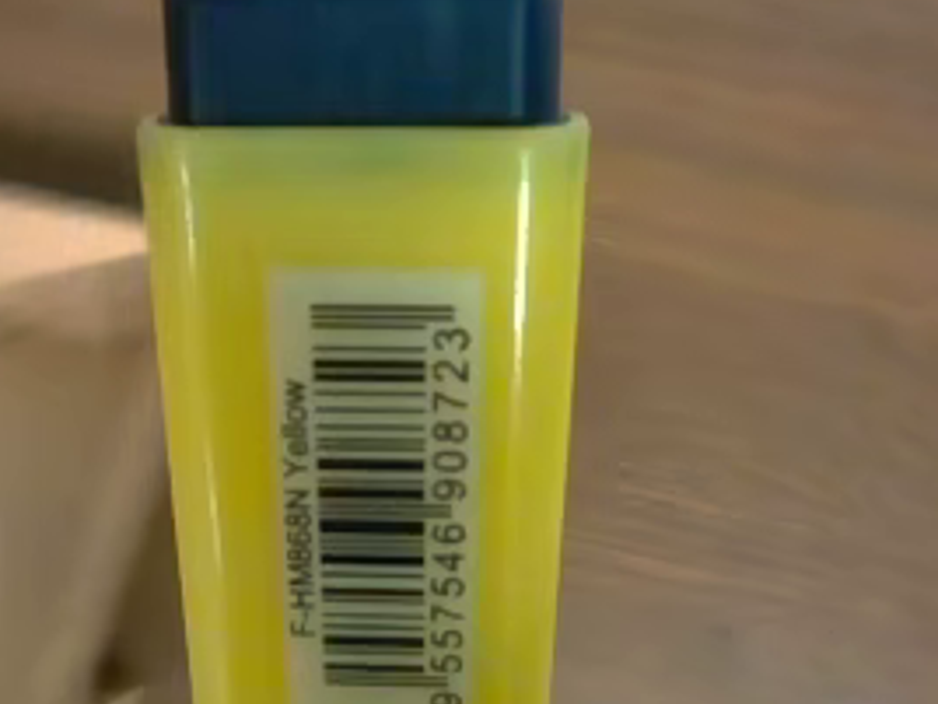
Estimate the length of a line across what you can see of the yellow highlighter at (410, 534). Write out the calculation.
Physical size ≈ 2.3 cm
Endpoints: (180, 534), (558, 534)
Apparent size = 558 − 180 = 378 px
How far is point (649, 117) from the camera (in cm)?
36.3
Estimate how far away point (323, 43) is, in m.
0.06
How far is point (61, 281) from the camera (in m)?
0.33
